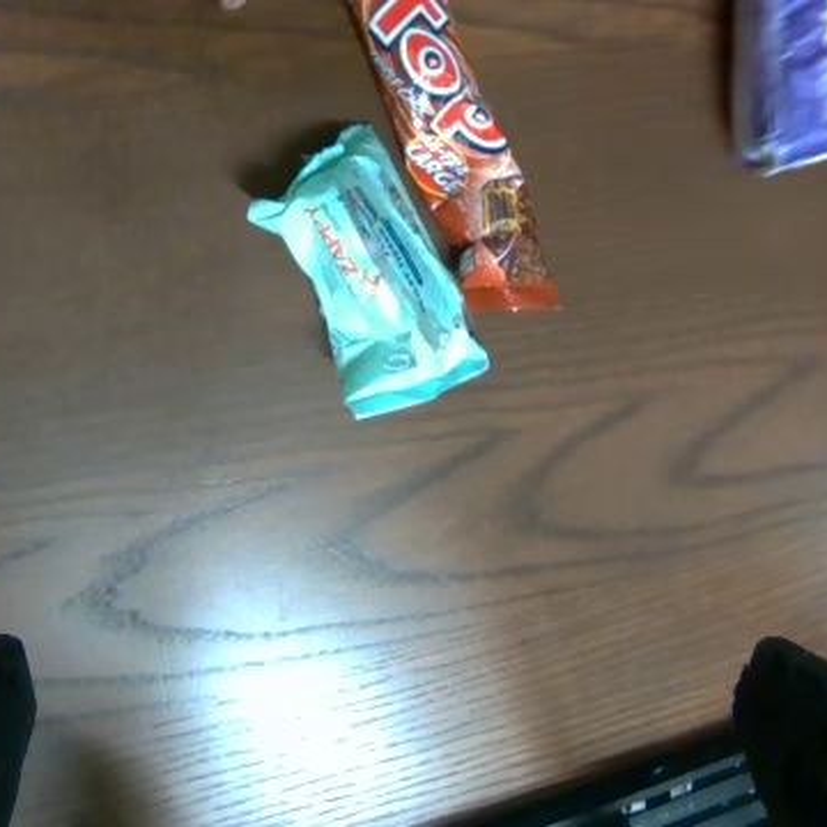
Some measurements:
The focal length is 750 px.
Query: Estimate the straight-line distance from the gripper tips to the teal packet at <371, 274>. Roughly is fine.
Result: 23 cm.
